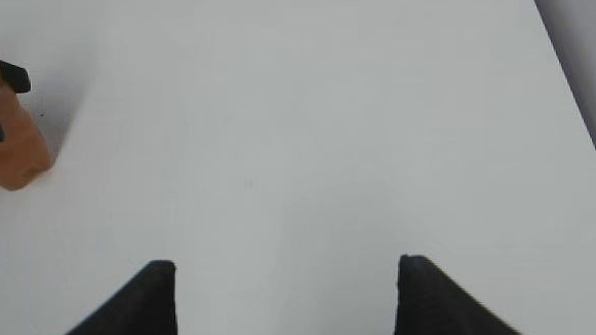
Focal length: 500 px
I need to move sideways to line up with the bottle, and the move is 22.0 cm to the left.
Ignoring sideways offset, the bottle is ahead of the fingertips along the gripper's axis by 28.8 cm.
